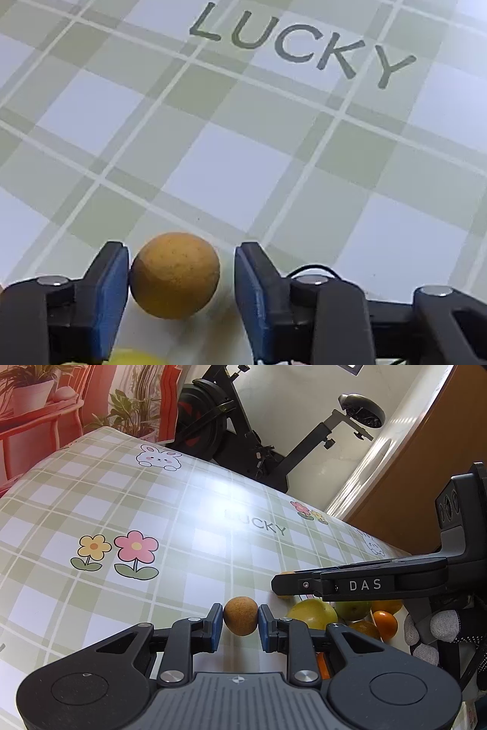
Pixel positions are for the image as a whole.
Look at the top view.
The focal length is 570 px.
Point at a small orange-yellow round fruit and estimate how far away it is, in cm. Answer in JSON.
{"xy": [174, 274], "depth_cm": 14.0}
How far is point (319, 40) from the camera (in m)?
0.214
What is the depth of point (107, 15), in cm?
25.0
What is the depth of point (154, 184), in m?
0.194
